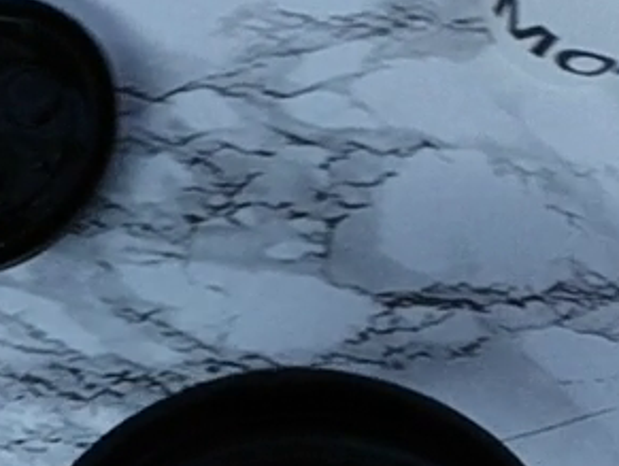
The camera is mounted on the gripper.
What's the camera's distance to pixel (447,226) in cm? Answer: Close to 22.3 centimeters.
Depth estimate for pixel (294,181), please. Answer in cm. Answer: About 22.3 centimeters from the camera.
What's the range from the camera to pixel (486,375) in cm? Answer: Maybe 21.3 centimeters.
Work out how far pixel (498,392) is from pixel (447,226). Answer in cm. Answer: roughly 5.3 centimeters
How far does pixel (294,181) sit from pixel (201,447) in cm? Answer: Somewhere around 13.5 centimeters.
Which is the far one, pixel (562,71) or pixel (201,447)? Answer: Pixel (562,71) is deeper.
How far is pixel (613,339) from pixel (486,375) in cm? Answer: Roughly 4.5 centimeters.
